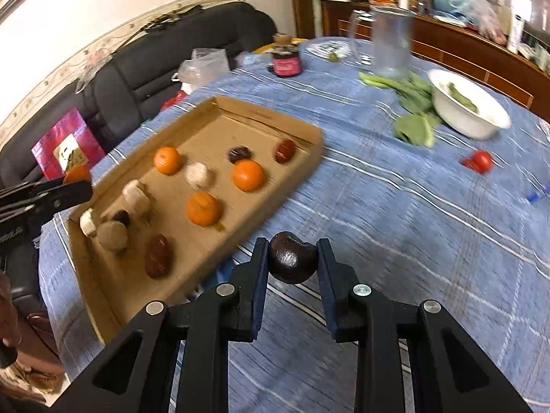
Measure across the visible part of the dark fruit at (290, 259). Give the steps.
Actual size ≈ 2.4 cm
Endpoints: (279, 281), (301, 240)
Size in the image = sqrt((301 - 279)^2 + (281 - 240)^2) = 47 px
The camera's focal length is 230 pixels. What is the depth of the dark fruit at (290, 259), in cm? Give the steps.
Depth = focal length * actual size / size in the image = 230 * 2.4 / 47 = 11.7 cm
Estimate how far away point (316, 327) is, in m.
0.156
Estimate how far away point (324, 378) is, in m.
0.128
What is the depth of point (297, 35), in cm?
135.0
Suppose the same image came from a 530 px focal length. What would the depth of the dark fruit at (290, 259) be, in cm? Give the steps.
Depth = focal length * actual size / size in the image = 530 * 2.4 / 47 = 27.1 cm
